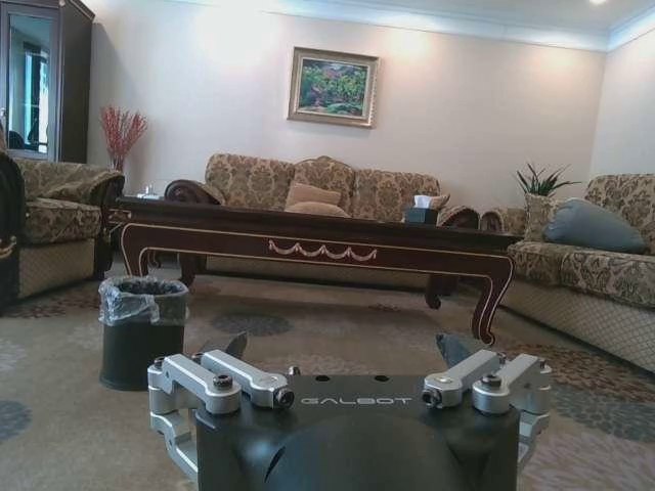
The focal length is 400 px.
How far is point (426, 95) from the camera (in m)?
3.80
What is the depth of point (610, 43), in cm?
383.2
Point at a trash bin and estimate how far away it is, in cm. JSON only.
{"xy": [141, 309], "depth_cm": 104.7}
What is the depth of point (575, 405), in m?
1.23
